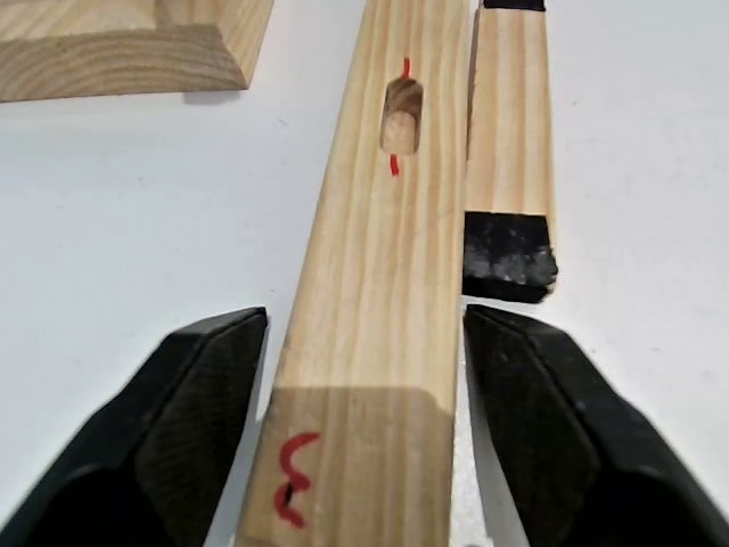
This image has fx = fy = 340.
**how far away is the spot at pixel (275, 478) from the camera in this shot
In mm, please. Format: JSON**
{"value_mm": 71}

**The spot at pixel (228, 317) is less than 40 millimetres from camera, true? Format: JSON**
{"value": false}

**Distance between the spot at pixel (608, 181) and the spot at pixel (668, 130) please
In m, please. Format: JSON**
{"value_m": 0.035}

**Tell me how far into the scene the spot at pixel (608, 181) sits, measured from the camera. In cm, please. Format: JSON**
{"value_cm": 11.9}

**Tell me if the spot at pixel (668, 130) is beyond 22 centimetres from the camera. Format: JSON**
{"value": false}

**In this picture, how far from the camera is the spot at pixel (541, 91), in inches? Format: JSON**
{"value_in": 4.8}

